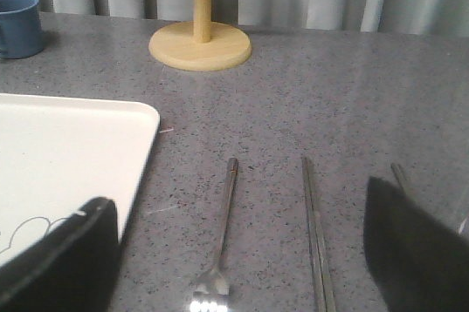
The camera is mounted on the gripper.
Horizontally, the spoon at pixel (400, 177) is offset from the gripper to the right.
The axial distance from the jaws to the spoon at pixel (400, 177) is 26.7 cm.
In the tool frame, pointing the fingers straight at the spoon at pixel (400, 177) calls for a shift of 15.2 cm to the right and 13.7 cm down.
